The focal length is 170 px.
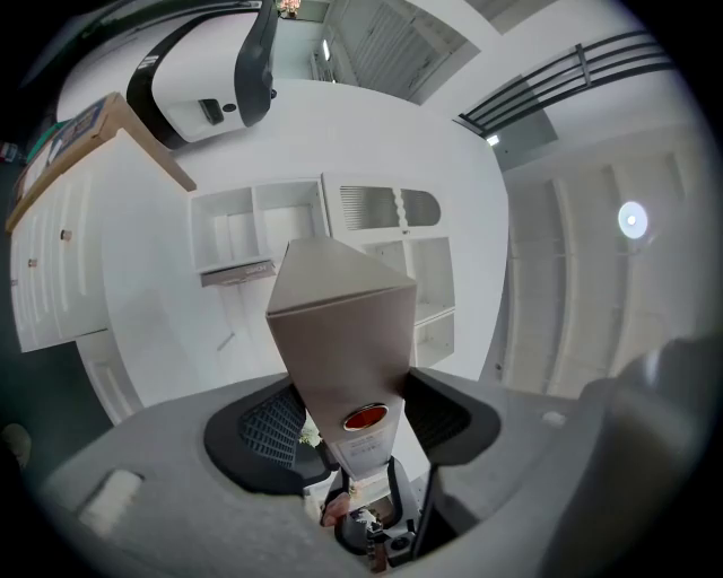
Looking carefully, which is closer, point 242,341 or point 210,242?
point 210,242

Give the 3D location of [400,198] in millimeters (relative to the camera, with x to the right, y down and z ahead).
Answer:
(189, -420, 729)

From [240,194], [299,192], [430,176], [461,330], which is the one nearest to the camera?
[240,194]

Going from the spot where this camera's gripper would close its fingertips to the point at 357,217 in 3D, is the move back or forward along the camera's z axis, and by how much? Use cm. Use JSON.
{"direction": "forward", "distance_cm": 55.3}

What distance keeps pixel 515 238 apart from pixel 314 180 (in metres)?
3.377

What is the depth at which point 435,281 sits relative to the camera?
1.019m

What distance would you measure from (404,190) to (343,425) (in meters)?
0.890

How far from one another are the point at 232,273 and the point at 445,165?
1.783 meters

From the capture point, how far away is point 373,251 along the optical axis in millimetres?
966

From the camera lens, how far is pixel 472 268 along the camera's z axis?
1.374 m

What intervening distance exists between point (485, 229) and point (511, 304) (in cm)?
238.5

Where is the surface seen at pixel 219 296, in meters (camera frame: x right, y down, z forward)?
(-0.654, 0.039, 0.665)

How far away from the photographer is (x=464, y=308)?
1.339 m

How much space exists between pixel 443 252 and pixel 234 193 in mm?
1061

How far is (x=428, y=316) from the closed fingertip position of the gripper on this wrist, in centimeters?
82.6

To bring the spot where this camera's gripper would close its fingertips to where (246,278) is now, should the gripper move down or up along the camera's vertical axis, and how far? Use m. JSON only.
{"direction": "up", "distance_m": 0.093}

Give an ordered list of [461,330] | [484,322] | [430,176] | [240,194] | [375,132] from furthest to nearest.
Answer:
[484,322], [461,330], [430,176], [375,132], [240,194]

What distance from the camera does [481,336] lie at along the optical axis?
151.7 cm

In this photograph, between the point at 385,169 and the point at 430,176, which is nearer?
the point at 385,169

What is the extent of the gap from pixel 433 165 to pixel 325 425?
1.693 m

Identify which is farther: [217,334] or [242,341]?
[242,341]

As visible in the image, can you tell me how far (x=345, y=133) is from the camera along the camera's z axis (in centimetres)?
90.5

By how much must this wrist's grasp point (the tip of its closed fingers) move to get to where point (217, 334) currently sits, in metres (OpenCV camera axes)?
(-0.578, 0.134, 0.444)

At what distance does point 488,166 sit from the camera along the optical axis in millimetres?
1592

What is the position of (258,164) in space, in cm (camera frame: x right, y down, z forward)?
(-55.5, -67.8, 72.8)

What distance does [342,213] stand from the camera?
0.631 metres

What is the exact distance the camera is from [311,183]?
620 mm
